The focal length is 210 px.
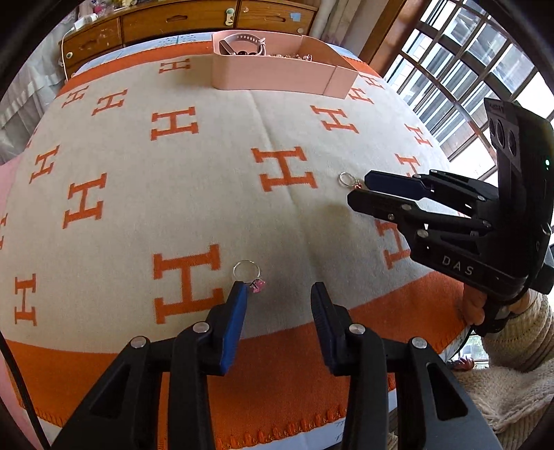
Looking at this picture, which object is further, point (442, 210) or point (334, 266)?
point (442, 210)

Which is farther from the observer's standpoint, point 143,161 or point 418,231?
point 143,161

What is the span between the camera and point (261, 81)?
19.6 cm

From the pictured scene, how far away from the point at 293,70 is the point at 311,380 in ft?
0.95

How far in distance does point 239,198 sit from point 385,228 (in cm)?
12.5

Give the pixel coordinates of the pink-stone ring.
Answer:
[250, 276]

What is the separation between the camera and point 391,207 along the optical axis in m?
0.13

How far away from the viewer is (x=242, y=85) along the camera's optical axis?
0.20 metres

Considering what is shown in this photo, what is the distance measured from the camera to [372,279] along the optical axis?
0.489ft

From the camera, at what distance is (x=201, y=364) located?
6.0cm

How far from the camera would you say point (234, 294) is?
0.331 feet

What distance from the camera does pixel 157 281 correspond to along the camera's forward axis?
117 mm

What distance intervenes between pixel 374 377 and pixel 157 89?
306 millimetres

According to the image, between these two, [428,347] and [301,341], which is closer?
[428,347]

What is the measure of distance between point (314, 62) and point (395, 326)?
27.6 cm

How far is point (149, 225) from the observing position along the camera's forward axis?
0.13 m

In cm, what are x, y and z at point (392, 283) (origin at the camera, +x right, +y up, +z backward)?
(9.5, -3.9, -15.2)

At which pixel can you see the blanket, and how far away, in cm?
(215,194), 14.6 cm

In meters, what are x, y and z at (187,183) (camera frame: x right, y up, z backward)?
(-0.065, 0.038, -0.145)
